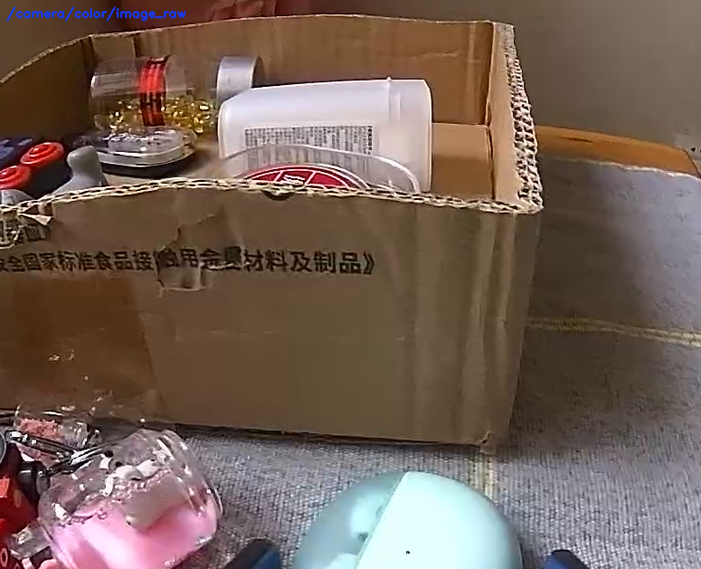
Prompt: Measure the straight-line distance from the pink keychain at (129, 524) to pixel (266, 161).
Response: 15.6 centimeters.

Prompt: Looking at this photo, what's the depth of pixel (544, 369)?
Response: 21.4 centimeters.

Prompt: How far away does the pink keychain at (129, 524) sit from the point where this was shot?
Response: 14.1 centimeters.

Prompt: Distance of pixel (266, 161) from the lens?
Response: 25.8 centimeters.

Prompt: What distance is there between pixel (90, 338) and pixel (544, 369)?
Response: 14.1 centimeters.

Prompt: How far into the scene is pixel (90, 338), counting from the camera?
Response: 17.4 centimeters.

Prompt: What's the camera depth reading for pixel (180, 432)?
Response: 19.3 centimeters.

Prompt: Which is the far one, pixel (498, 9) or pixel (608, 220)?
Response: Pixel (498, 9).

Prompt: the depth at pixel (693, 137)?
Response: 102.1 centimeters.

